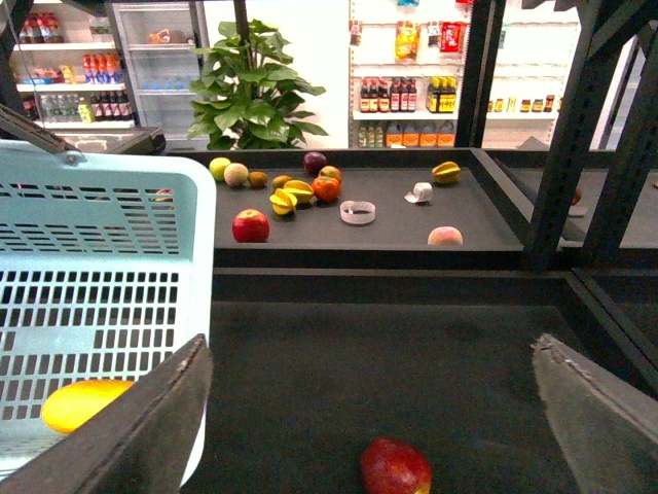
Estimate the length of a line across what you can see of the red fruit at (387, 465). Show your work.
Physical size ≈ 8.3 cm
Endpoints: (360, 465), (429, 465)
Apparent size = 429 - 360 = 69 px
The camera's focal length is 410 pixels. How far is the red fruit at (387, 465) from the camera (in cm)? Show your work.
Depth = focal length · physical size / apparent size = 410 · 8.3 / 69 = 49.3 cm
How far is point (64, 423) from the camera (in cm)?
40.7
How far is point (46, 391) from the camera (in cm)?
47.0
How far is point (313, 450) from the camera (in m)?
0.551
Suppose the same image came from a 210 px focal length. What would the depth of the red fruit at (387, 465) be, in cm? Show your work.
Depth = focal length · physical size / apparent size = 210 · 8.3 / 69 = 25.3 cm
